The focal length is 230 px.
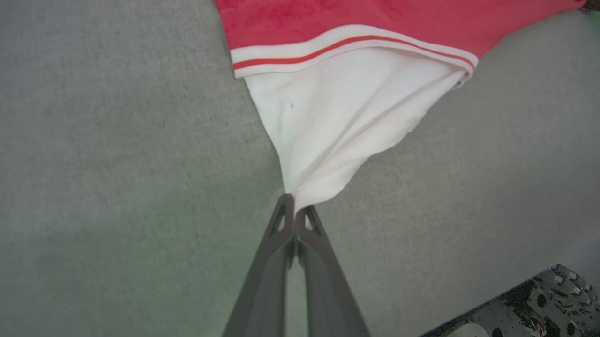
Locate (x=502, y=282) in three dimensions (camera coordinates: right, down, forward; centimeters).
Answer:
(16.6, 9.8, 18.0)

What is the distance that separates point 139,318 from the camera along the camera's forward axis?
14.4 cm

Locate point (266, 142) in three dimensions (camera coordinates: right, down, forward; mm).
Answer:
(-23, -15, 163)

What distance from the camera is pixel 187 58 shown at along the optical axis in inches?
6.58

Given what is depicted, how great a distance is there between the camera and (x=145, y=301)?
0.477 ft

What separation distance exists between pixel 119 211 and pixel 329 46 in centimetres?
18.1

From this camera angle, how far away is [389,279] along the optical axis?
168mm

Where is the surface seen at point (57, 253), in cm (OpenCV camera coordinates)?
(-15.6, 5.9, 14.1)

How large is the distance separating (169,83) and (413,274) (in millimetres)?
226

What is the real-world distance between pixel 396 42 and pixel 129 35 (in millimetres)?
200

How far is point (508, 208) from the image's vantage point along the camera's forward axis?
0.18 metres

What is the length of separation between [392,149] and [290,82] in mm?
90

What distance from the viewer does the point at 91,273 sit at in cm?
14.2

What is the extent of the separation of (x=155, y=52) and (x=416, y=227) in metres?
0.23

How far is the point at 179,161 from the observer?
155mm

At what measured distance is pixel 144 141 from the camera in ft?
0.51

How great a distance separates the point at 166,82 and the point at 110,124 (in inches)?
1.88

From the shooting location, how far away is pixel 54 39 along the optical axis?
0.541 ft
